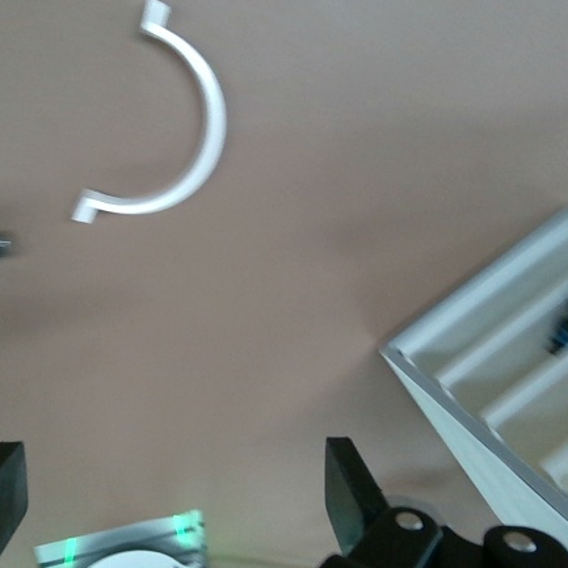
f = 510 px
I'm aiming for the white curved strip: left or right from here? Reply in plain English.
Left, no doubt.

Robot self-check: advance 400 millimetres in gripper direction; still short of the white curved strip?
no

